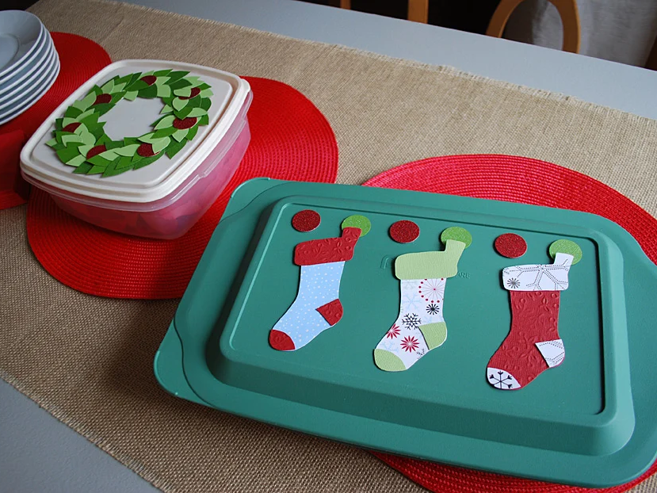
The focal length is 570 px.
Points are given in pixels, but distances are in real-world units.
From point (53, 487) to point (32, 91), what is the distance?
605 mm

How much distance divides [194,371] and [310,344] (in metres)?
0.12

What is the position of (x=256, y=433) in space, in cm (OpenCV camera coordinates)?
(-7, 19, 59)

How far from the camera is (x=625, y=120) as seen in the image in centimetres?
80

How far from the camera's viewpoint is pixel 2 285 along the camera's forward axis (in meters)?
0.73

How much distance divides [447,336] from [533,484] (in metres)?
0.16

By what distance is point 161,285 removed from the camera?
0.70 m

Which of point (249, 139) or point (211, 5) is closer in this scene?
point (249, 139)

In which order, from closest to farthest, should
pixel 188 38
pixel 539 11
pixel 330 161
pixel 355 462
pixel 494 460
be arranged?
pixel 494 460
pixel 355 462
pixel 330 161
pixel 188 38
pixel 539 11

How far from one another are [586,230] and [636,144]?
0.95ft

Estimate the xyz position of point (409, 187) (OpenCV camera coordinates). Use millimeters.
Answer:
(105, -77, 751)

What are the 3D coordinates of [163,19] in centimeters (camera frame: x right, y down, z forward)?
(-31, -43, 108)

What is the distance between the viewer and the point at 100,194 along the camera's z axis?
67cm

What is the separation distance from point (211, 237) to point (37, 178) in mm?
243

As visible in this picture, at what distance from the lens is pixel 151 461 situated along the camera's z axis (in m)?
0.57

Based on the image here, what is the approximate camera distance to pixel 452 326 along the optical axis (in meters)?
0.52

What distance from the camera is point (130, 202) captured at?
662 mm

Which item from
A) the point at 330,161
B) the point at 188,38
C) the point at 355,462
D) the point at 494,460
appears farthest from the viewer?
the point at 188,38

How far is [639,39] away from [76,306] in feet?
4.22

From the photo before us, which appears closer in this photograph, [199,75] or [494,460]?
[494,460]

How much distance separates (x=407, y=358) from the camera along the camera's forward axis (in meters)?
0.50

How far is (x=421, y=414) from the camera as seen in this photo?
0.49 meters

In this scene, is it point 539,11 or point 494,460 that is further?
point 539,11
